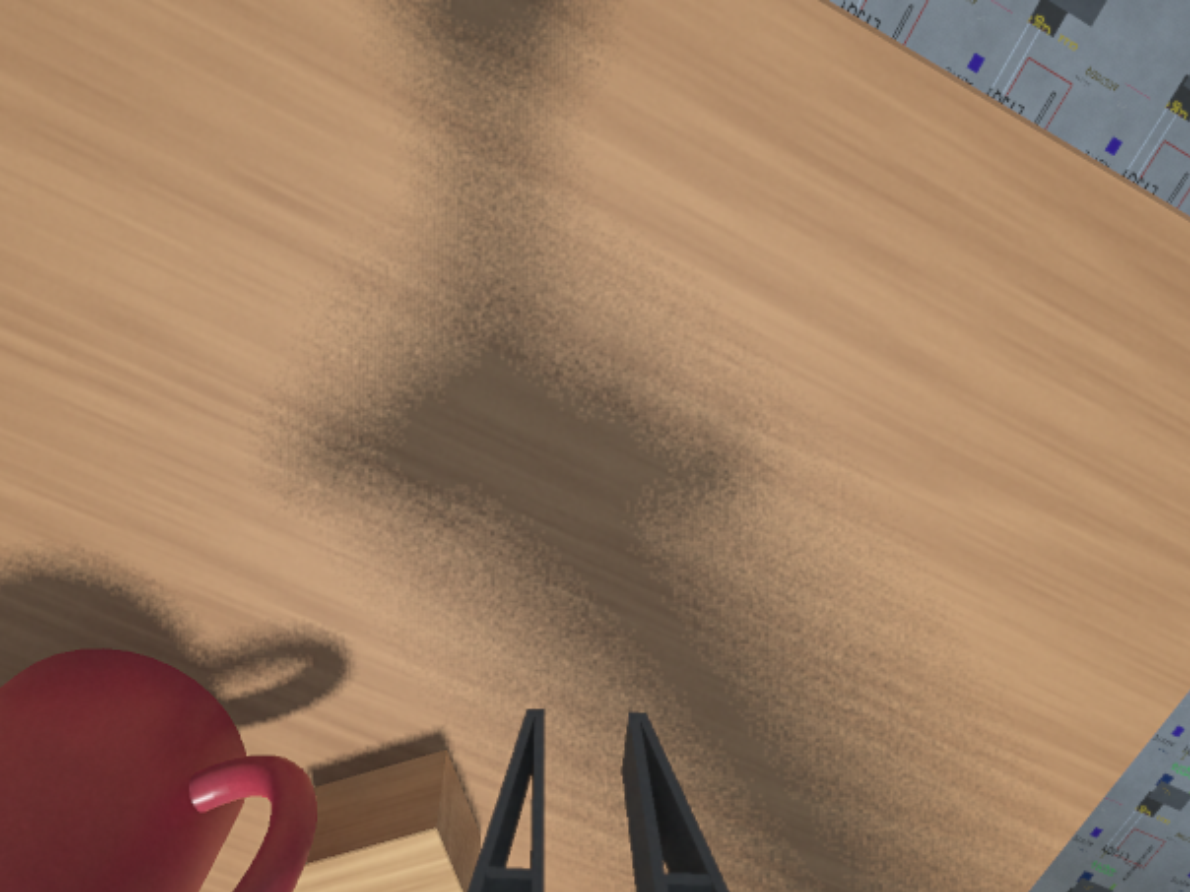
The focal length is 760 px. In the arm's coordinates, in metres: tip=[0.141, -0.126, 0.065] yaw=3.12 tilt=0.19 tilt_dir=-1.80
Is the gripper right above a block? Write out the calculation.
Block: at (389, 857)
Going straight down, the gripper lands at: (553, 560)
Gap right in the image ≈ -0.041 m
Gap up in the image ≈ -0.067 m
Image right, in the arm's axes = (cos(yaw), sin(yaw)) = (cos(3.12), sin(3.12)) = (-1.000, 0.022)
Image up, in the arm's axes = (-sin(yaw), cos(yaw)) = (-0.022, -1.000)
Move = gap right * image right + gap up * image up = -0.041 * (-1.000, 0.022) + (-0.067) * (-0.022, -1.000) = (0.042, 0.066) m
Goal = tip + move = (0.141, -0.126) + (0.042, 0.066) = (0.183, -0.060) m
Length of the move = sqrt(0.042^2 + 0.066^2) = 0.078 m
Lined up (within 0.02 m)? 0.078 >= 0.02, so no
